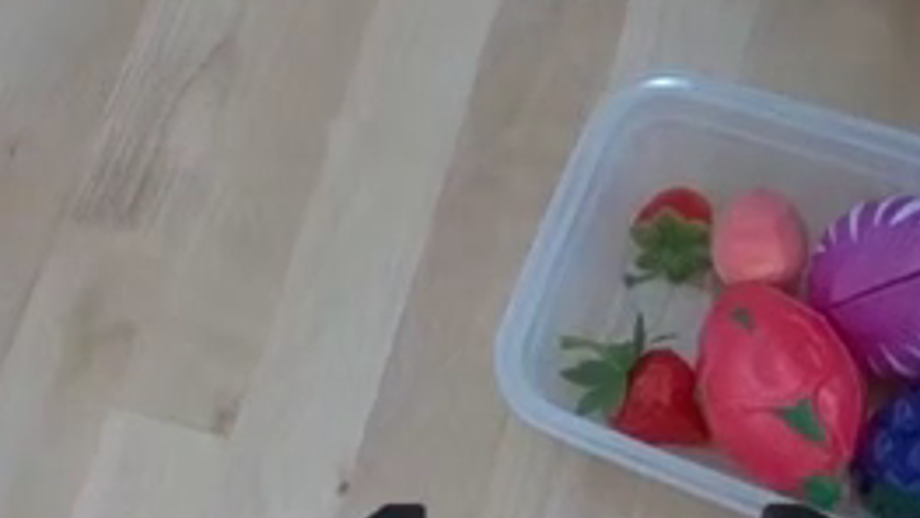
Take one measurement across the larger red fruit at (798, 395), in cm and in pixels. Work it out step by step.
Real size: about 4.5 cm
Endpoints: (701, 395), (862, 395)
Size in pixels = 862 - 701 = 161 px
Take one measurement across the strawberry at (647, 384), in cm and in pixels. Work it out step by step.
Real size: about 3.7 cm
Endpoints: (577, 400), (693, 375)
Size in pixels = sqrt((693 - 577)^2 + (400 - 375)^2) = 119 px
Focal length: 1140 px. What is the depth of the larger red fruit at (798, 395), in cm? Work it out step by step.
Depth = focal length * real size / size in pixels = 1140 * 4.5 / 161 = 31.9 cm
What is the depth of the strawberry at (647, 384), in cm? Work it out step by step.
Depth = focal length * real size / size in pixels = 1140 * 3.7 / 119 = 35.4 cm
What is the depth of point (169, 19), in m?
0.444
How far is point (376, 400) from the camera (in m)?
0.391
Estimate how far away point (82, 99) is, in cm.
44.0
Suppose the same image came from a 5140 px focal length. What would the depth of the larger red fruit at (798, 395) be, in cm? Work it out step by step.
Depth = focal length * real size / size in pixels = 5140 * 4.5 / 161 = 143.7 cm
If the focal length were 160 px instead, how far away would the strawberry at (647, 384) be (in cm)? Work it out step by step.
Depth = focal length * real size / size in pixels = 160 * 3.7 / 119 = 5.0 cm
